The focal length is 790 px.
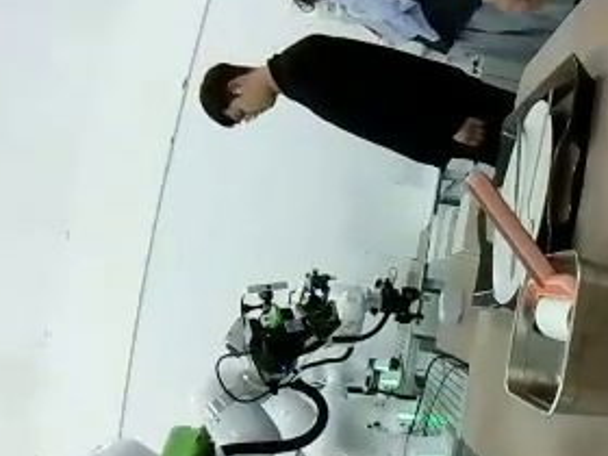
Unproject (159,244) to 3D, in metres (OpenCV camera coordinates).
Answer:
(-0.881, 0.097, 4.735)

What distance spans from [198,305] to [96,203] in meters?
0.873

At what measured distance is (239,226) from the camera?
483.7 centimetres

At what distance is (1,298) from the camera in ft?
14.598

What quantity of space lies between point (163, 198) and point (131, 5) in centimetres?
121.3

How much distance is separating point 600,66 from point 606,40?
29 millimetres

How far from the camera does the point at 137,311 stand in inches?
185.80

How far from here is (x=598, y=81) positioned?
772 millimetres

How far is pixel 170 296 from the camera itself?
4.741m

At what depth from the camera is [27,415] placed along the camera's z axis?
4.472m

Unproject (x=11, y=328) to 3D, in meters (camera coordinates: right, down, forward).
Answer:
(-1.753, 0.583, 4.460)

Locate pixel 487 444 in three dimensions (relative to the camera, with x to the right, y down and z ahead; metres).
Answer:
(0.232, 0.281, 0.974)

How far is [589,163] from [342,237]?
4201 millimetres

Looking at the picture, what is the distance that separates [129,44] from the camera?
185.58 inches

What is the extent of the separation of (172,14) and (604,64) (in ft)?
14.235

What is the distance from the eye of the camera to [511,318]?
0.978m

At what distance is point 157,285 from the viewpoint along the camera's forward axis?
4.721m
